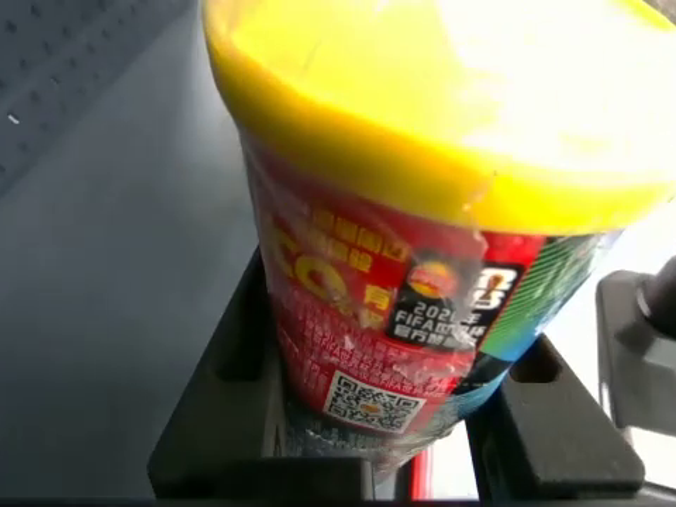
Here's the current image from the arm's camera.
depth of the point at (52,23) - 32.5 cm.
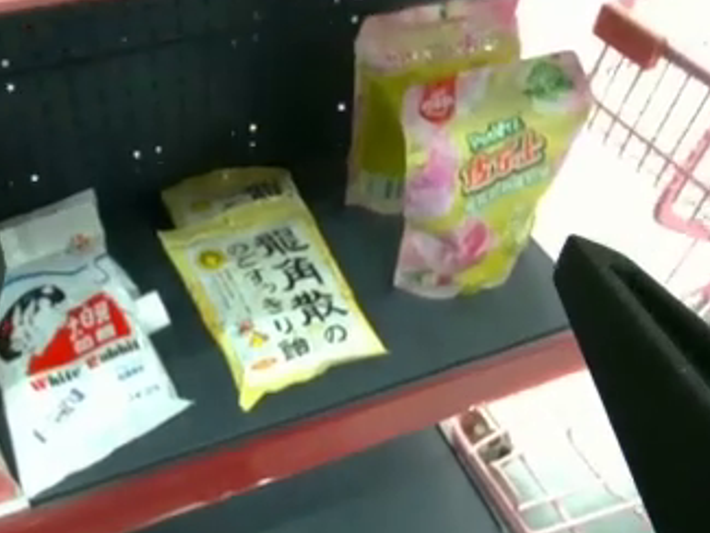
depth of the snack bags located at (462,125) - 57.0 cm.
